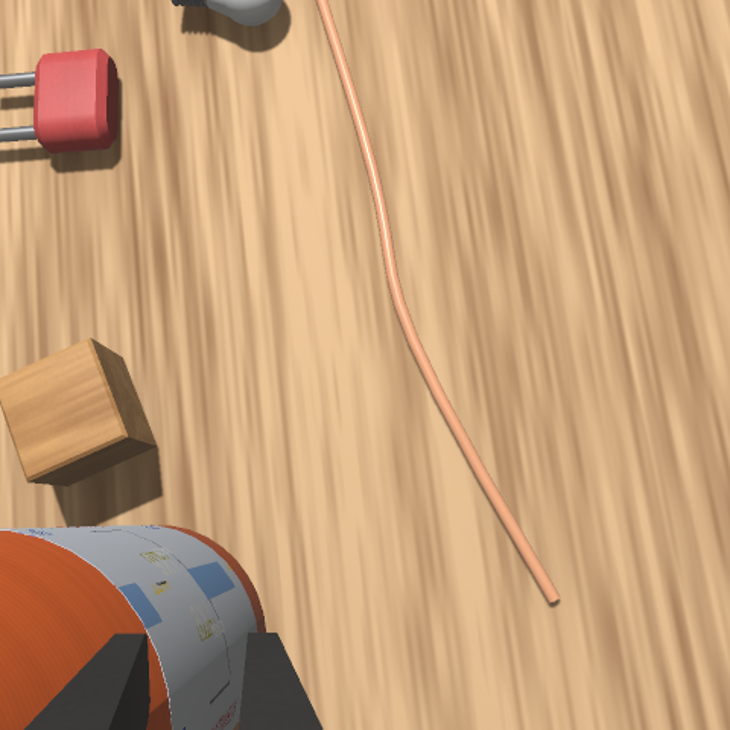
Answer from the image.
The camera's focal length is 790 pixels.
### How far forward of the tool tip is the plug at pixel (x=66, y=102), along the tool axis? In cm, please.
17.3 centimeters

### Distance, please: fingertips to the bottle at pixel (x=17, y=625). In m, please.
0.026 meters

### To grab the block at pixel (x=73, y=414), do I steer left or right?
Left

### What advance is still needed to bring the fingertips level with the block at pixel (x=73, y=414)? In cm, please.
11.9 centimeters

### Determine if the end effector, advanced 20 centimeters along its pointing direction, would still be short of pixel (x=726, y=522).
No

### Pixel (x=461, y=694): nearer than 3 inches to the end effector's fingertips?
No

